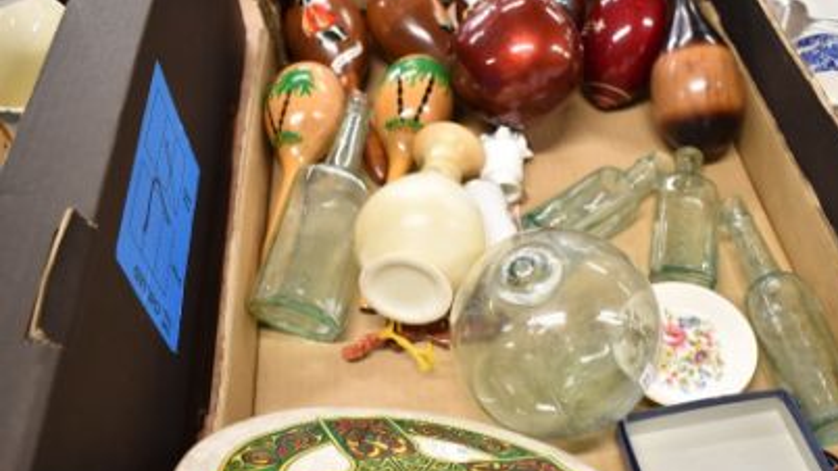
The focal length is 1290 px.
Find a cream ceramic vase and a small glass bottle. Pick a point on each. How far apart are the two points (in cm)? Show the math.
Cream ceramic vase: at (422, 230), depth ≈ 81.9 cm
Small glass bottle: at (317, 240), depth ≈ 87.9 cm
Gap across the image ≈ 7.4 cm
Depth gap = 87.9 - 81.9 = 6.0 cm
Distance = √(gap across the image² + depth gap²) = √(7.4² + 6.0²) = 9.5 cm
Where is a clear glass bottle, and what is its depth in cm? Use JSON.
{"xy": [795, 336], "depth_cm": 85.4}
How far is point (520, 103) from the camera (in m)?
0.94
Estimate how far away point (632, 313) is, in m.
0.78
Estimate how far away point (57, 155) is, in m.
0.70
